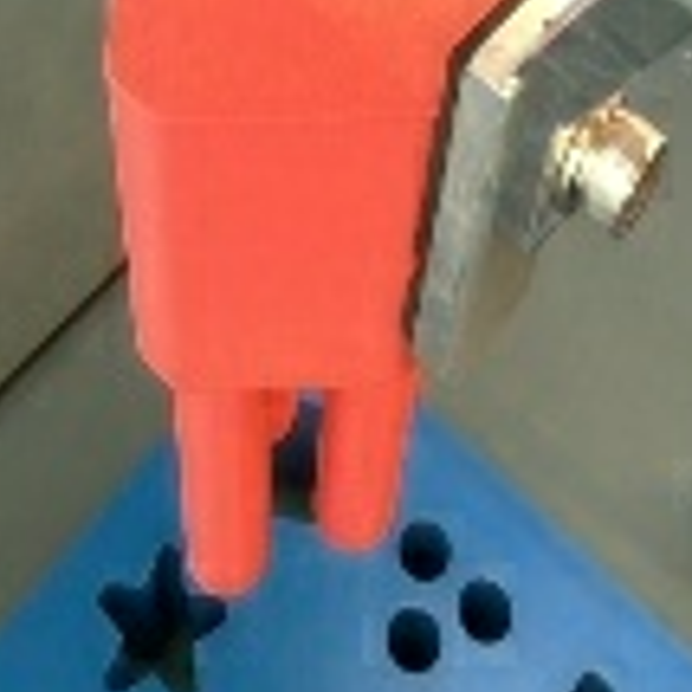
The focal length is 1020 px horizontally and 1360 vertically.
I need to know if the prongs near (261, 488) is closer than 100 mm to the camera.
1. No
2. Yes
1
The surface at (274, 171) closer than 200 mm to the lens?
1. No
2. Yes
2
Say which is more distant from the camera: the surface at (598, 358) or the surface at (436, 158).
1. the surface at (436, 158)
2. the surface at (598, 358)
2
depth of the surface at (339, 436)
1. 86 mm
2. 42 mm
3. 21 mm
4. 176 mm
4
Find which of the surface at (22, 210) and the surface at (365, 598) lies farther from the camera.
1. the surface at (22, 210)
2. the surface at (365, 598)
1
